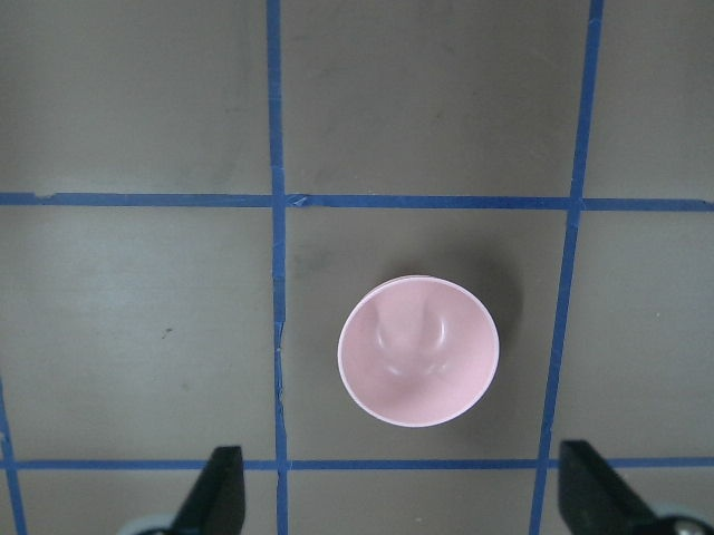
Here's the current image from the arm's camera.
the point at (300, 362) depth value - 441 mm
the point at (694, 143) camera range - 402 mm
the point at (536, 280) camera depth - 428 mm
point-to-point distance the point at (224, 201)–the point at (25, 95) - 164 mm
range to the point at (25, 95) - 381 mm
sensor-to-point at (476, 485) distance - 475 mm
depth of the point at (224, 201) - 405 mm
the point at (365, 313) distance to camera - 419 mm
